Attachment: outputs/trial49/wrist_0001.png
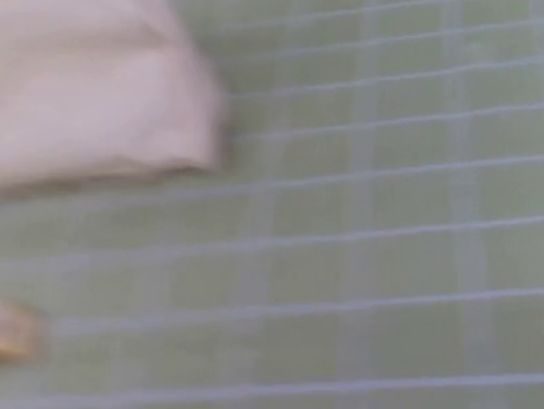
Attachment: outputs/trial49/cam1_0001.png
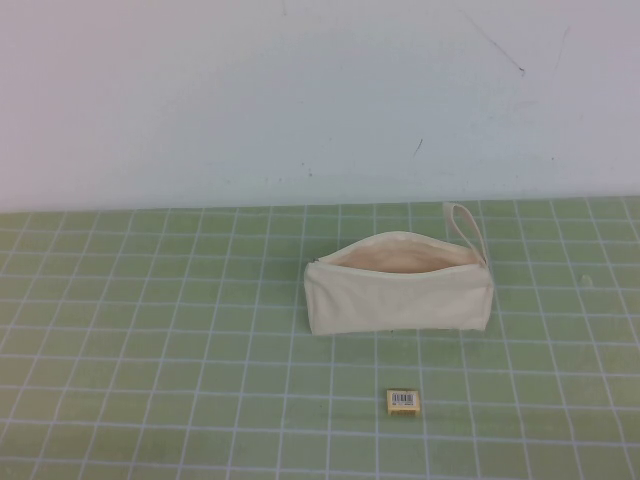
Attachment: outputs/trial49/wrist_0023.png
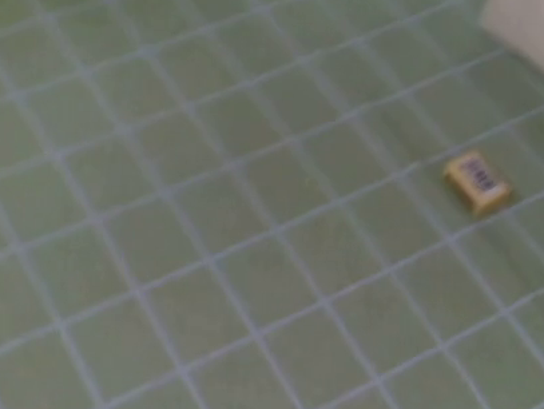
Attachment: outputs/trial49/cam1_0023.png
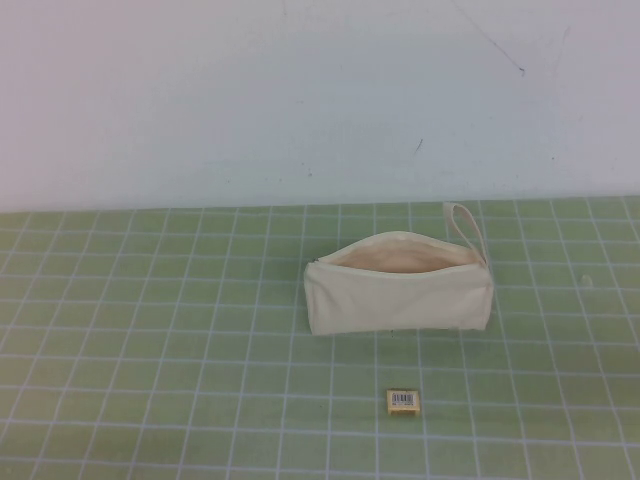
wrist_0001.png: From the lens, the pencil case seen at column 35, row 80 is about 38.2 centimeters away.
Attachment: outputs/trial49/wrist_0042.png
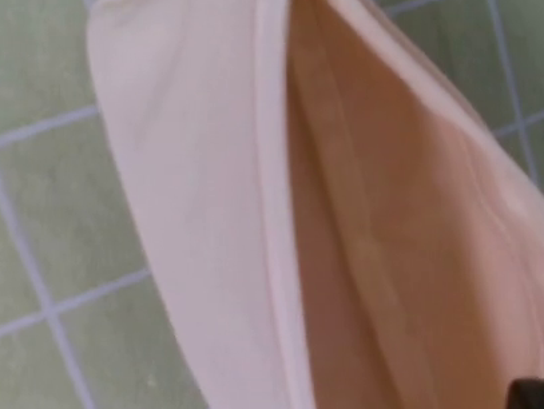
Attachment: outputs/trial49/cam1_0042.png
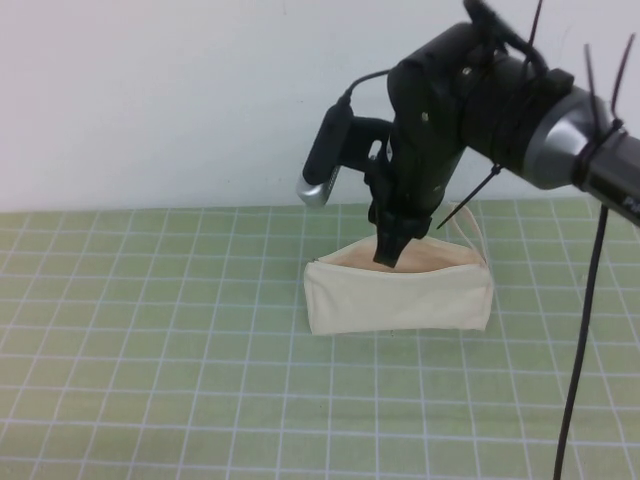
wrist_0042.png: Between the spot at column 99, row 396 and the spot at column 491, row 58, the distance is 16.7 centimeters.
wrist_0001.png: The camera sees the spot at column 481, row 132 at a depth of 37.0 centimeters.
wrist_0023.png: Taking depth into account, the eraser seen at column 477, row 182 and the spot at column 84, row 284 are 21.5 centimeters apart.
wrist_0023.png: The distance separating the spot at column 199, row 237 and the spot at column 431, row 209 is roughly 12.5 centimeters.
